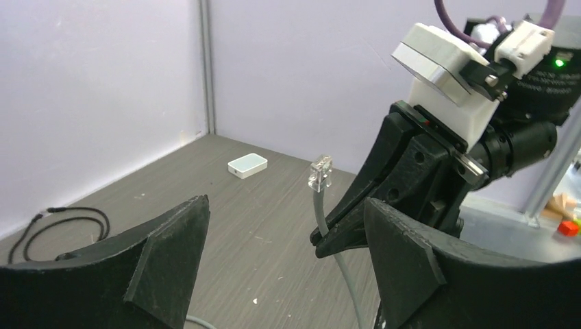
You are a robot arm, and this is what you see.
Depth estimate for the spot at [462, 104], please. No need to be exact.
Maybe 18 centimeters.
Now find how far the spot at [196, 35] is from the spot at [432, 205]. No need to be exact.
94 centimeters
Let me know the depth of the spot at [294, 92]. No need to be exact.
About 91 centimeters.
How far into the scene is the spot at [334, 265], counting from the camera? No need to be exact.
The depth is 58 centimeters.
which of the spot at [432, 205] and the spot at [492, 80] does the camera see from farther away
It would be the spot at [432, 205].
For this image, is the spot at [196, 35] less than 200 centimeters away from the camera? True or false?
True.
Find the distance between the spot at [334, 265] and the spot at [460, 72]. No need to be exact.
49 centimeters
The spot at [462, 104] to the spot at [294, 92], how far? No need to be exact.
My estimate is 76 centimeters.
